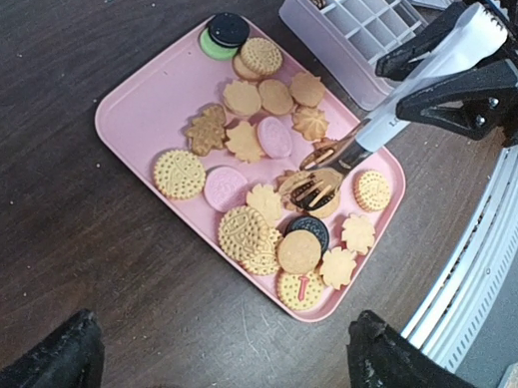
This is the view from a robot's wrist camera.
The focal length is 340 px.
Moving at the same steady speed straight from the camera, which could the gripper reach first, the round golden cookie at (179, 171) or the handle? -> the handle
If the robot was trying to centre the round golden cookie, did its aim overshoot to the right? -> yes
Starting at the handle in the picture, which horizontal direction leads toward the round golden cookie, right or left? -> left
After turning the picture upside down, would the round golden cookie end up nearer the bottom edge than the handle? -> no
